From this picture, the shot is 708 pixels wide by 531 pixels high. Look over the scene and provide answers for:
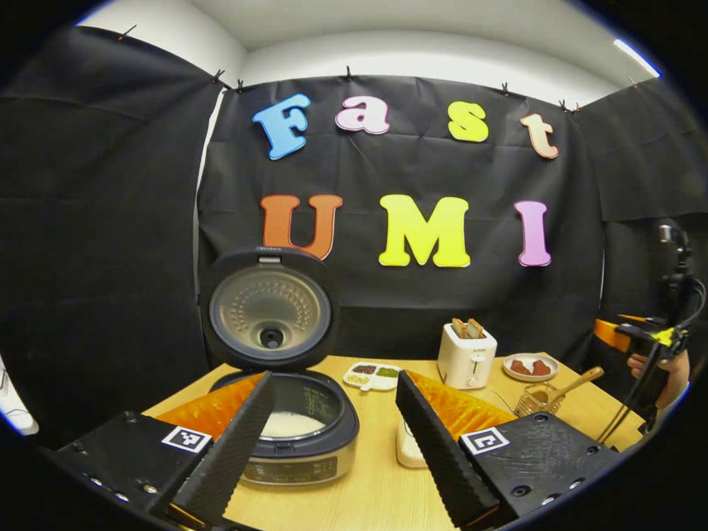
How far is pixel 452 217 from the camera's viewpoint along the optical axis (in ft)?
2.893

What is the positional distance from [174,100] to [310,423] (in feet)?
4.105

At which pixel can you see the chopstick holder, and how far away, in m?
(537, 399), 0.349 m

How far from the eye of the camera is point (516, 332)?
83.8 centimetres

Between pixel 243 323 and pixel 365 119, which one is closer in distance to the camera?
pixel 243 323

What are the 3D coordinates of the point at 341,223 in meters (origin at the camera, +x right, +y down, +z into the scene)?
(-0.044, -0.165, 0.909)

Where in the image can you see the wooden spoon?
(576,383)

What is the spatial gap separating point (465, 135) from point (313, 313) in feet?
3.152

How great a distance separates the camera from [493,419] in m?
0.083

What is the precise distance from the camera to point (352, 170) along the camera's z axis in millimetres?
905

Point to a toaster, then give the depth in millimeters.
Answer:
(468,356), 557 millimeters

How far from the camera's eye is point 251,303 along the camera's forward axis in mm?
392

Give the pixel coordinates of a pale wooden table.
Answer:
[381, 490]

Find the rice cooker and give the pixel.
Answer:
(298, 437)

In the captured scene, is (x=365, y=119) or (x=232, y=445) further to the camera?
(x=365, y=119)

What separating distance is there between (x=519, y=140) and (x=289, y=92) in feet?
3.354

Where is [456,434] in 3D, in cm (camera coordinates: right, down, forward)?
(4.0, 7.5, 7.7)

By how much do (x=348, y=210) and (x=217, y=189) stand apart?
54.4cm

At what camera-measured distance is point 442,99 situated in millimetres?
861

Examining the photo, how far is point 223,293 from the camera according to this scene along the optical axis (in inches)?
14.31

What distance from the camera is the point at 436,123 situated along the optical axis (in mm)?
868

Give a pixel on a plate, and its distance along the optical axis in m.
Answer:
(530, 366), 0.630 m
